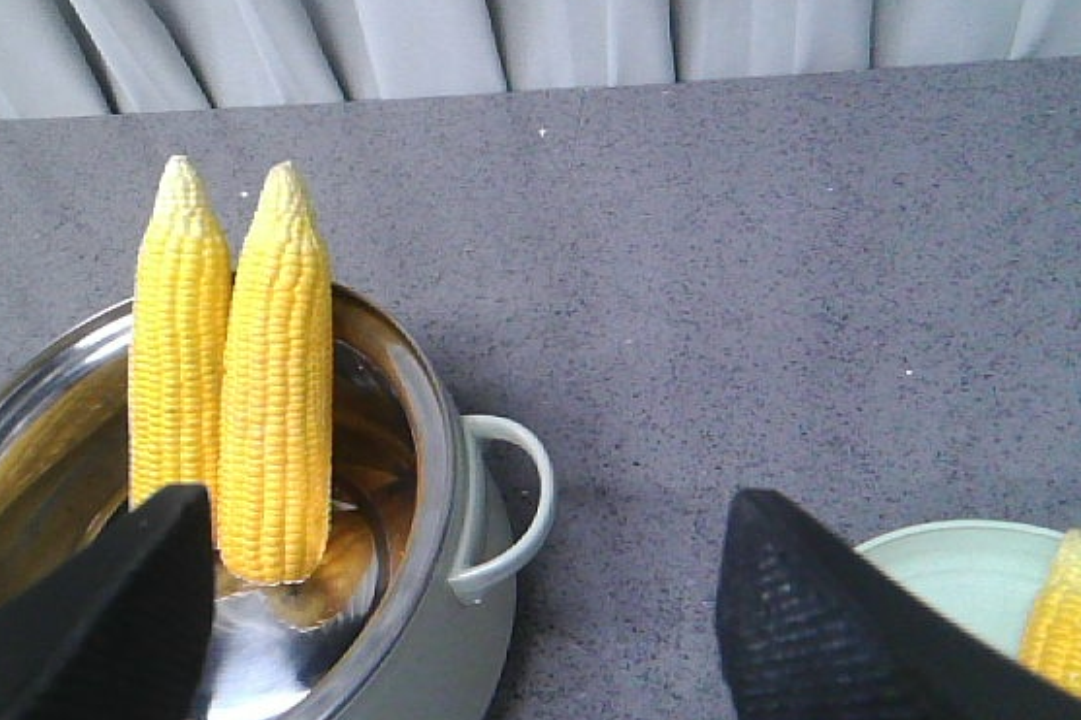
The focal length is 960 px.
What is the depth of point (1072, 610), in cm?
36.3
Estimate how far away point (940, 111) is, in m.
0.617
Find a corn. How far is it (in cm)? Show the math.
Location: (278, 342)
Opposite edges: (270, 583), (284, 164)
Size in the image = √((284 − 270)² + (583 − 164)²) = 419 px
Physical size ≈ 17.8 cm
Depth = focal length × physical size / size in the image = 960 × 17.8 / 419 = 40.8 cm
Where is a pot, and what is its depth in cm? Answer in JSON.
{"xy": [344, 695], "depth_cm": 32.0}
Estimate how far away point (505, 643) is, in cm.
41.2
